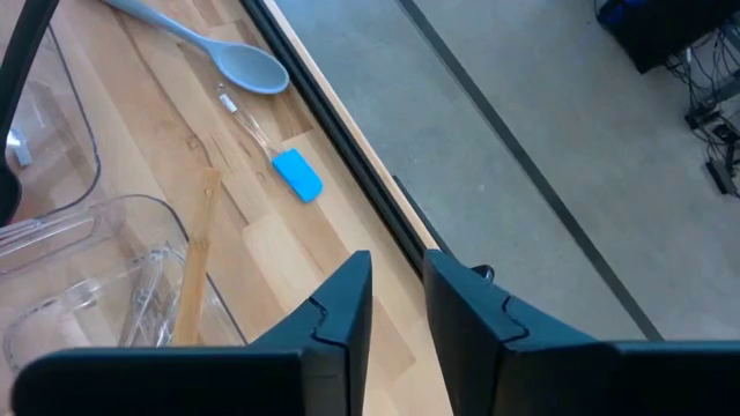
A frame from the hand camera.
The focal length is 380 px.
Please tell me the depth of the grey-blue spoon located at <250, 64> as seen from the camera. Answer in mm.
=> 429 mm
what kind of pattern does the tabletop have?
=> wood grain in joined strips
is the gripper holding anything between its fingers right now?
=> no, it's empty
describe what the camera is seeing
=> A dark gripper is above a wooden table with a spoon, a small blue-headed spatula and clear plastic containers, with a grey floor beyond the edge.
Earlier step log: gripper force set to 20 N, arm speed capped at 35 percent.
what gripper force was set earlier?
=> 20 N
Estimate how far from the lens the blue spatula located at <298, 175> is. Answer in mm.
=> 411 mm
